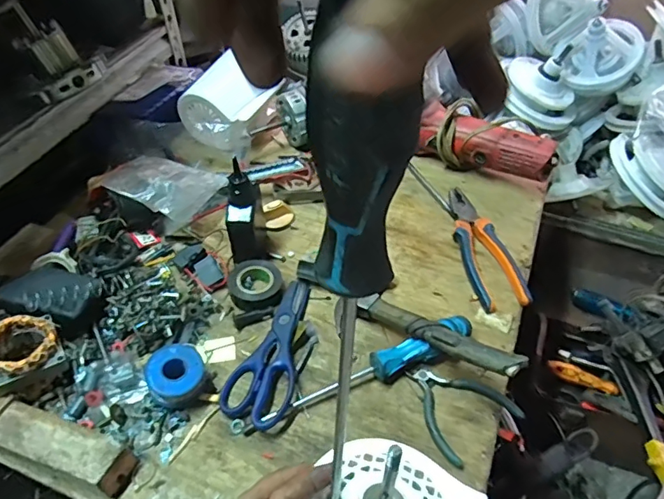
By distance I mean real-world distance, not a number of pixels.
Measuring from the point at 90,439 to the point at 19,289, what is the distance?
0.198 m

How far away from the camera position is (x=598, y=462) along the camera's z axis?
2.524ft

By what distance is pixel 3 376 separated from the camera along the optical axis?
18.57 inches

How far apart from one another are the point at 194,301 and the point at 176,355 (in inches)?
3.78

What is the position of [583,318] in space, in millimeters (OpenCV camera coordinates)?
(414, 114, 836)

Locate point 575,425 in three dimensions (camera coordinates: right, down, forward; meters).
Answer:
(0.342, 0.247, 0.710)

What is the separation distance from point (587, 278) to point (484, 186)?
298 millimetres

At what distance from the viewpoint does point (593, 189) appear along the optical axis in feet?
2.728

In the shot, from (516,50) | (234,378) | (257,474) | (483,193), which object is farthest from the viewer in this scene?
(516,50)

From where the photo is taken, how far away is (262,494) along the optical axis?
0.313 m

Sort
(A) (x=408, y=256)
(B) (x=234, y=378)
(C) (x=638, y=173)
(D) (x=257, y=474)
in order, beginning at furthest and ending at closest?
(C) (x=638, y=173), (A) (x=408, y=256), (B) (x=234, y=378), (D) (x=257, y=474)

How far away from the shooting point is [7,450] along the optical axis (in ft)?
1.457

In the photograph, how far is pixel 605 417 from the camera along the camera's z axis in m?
0.736

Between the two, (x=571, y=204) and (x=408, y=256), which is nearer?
(x=408, y=256)

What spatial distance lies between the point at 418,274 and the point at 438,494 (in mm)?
308

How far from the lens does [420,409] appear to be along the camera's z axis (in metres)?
0.496

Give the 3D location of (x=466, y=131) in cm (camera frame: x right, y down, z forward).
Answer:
(18.4, -16.2, 69.6)

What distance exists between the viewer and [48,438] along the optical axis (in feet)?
1.471

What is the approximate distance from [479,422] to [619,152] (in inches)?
22.52

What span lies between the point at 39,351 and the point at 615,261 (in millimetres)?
840

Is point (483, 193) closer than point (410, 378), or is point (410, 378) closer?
point (410, 378)

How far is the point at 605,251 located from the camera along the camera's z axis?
848mm
